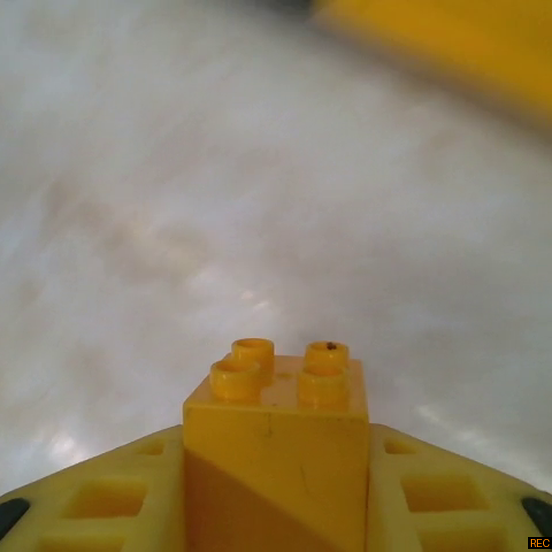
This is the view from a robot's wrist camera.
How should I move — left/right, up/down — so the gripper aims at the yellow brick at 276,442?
0.1 inches to the right and 0.6 inches up
